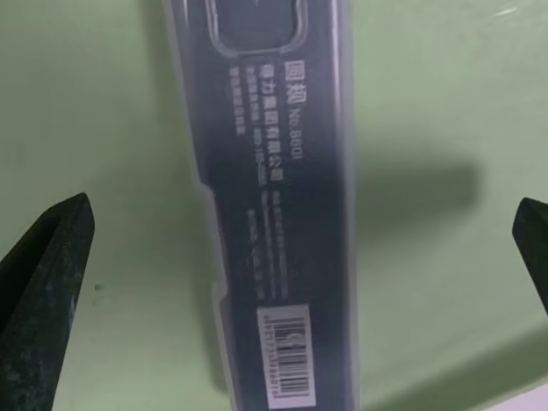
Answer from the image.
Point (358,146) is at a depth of 13.8 centimeters.
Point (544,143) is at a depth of 13.7 centimeters.
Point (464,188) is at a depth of 14.2 centimeters.
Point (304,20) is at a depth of 11.2 centimeters.
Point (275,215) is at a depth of 12.9 centimeters.
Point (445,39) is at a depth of 12.7 centimeters.
